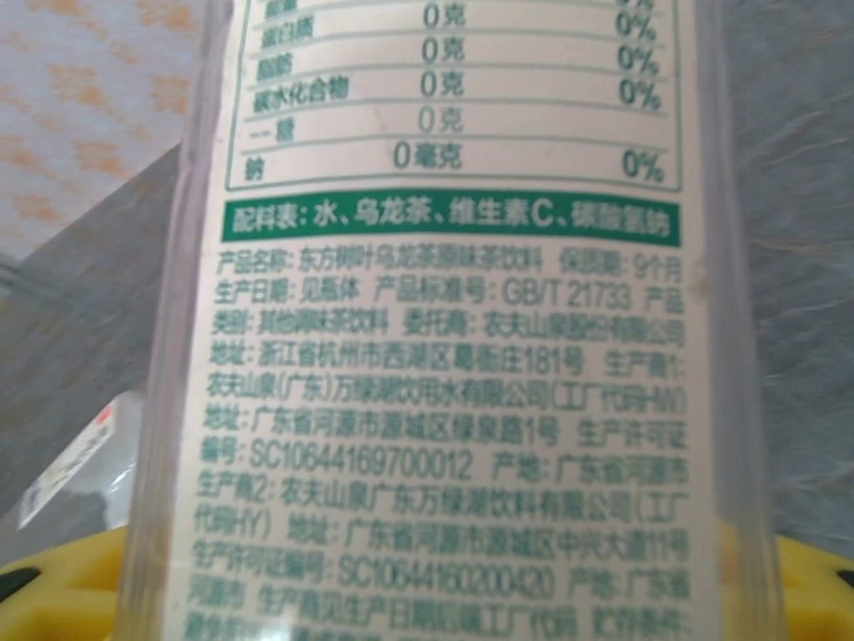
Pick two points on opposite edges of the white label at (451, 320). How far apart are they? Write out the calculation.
Real size ≈ 5.5 cm
Edges: (195, 320), (705, 320)
Size in pixels = 705 − 195 = 510 px
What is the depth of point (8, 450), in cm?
47.1
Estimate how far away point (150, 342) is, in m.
0.413
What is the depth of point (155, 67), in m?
0.512
